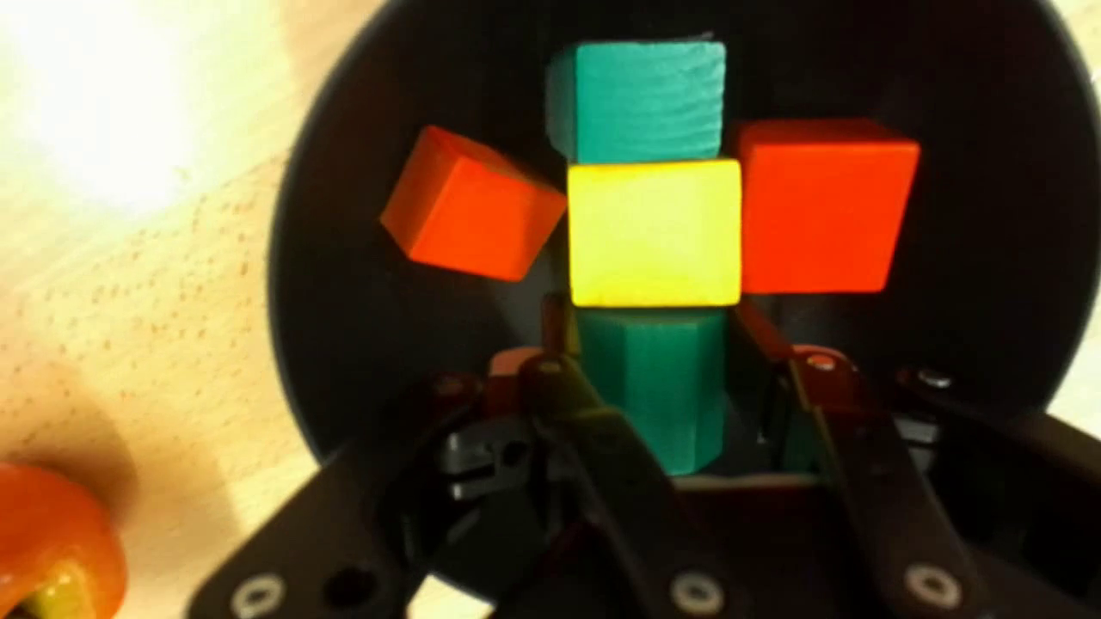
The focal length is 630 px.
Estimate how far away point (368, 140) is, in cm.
13.2
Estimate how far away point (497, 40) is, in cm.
15.5
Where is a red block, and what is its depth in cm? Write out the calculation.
Position in the image: (824, 218)
Edges: (742, 207), (906, 205)
Size in the image = √((906 − 742)² + (207 − 205)²) = 164 px
Actual size ≈ 3.7 cm
Distance = focal length × actual size / size in the image = 630 × 3.7 / 164 = 14.2 cm
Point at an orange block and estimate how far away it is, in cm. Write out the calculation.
Position in the image: (485, 215)
Edges: (399, 179), (541, 247)
Size in the image = √((541 − 399)² + (247 − 179)²) = 157 px
Actual size ≈ 3.9 cm
Distance = focal length × actual size / size in the image = 630 × 3.9 / 157 = 15.6 cm
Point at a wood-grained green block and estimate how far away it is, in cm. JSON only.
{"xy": [651, 103], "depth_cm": 13.4}
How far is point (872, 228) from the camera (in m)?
0.146
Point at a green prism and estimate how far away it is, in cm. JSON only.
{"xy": [668, 396], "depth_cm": 14.6}
